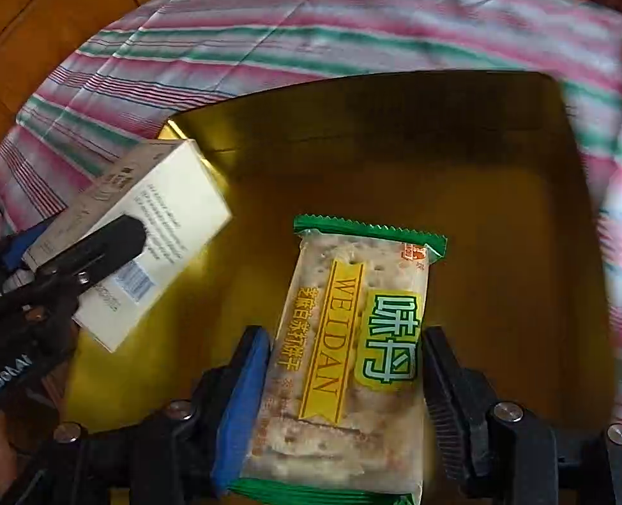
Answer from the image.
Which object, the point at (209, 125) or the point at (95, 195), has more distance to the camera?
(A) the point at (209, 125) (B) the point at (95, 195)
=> (A) the point at (209, 125)
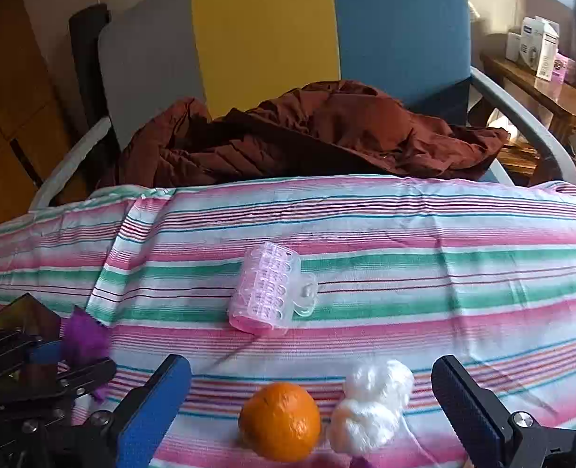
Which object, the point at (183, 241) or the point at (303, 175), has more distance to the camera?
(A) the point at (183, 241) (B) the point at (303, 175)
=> (B) the point at (303, 175)
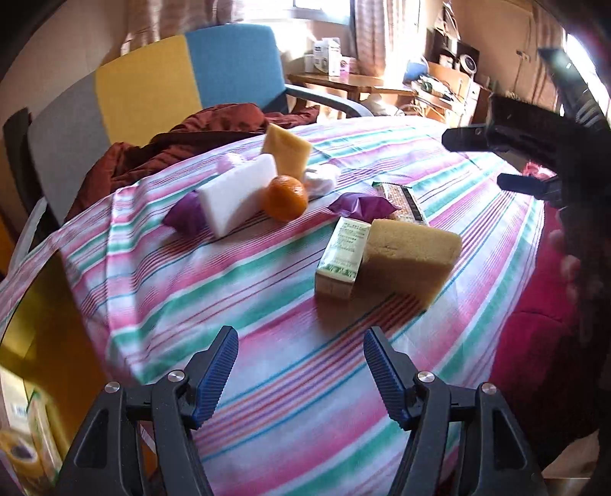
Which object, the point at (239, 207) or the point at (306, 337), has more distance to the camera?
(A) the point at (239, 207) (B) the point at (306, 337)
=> (A) the point at (239, 207)
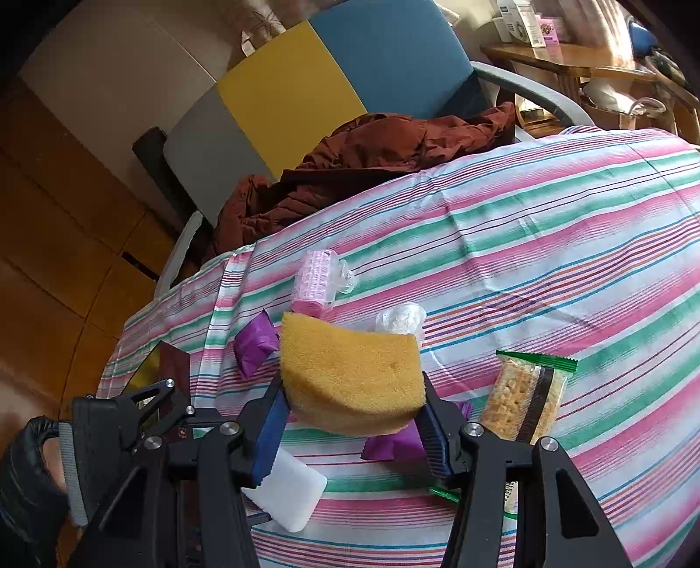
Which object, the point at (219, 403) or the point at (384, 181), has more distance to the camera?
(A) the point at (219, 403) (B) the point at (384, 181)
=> (B) the point at (384, 181)
